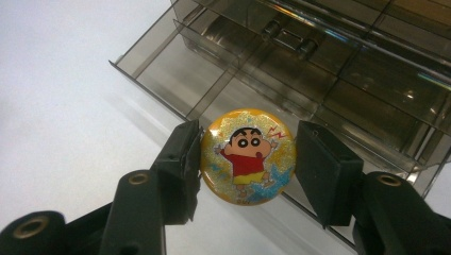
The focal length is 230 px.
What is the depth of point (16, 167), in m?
0.218
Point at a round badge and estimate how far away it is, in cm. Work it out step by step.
Location: (248, 157)
Edges: (248, 108), (248, 204)
Apparent size = 204 − 108 = 96 px
Physical size ≈ 3.6 cm
Distance = focal length × physical size ÷ apparent size = 230 × 3.6 ÷ 96 = 8.6 cm
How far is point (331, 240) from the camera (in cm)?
17.4
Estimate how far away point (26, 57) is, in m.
0.270
